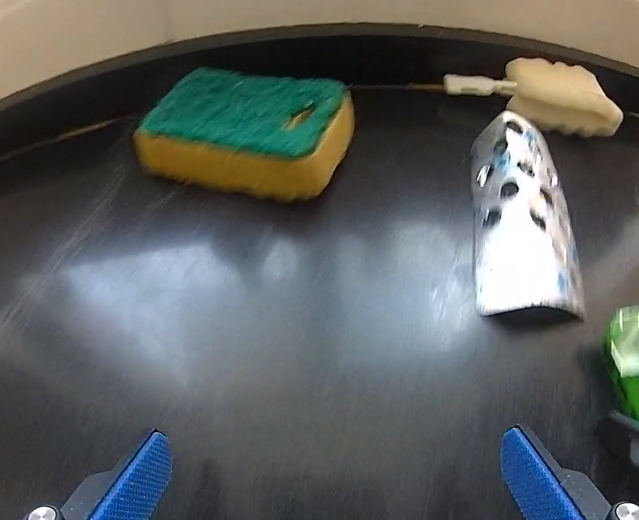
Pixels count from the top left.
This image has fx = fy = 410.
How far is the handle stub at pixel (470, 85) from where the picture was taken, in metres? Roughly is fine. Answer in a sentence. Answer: From where the picture was taken, the handle stub at pixel (470, 85) is about 0.23 m away.
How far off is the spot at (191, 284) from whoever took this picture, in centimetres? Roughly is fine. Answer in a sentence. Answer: The spot at (191, 284) lies at roughly 17 cm from the camera.
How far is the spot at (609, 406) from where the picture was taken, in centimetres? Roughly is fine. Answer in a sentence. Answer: The estimated depth of the spot at (609, 406) from the camera is 13 cm.
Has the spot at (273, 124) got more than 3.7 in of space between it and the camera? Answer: yes
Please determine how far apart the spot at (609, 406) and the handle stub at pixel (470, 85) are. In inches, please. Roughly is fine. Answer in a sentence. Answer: The distance separating the spot at (609, 406) and the handle stub at pixel (470, 85) is roughly 8 in.
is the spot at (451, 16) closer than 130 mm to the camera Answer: no
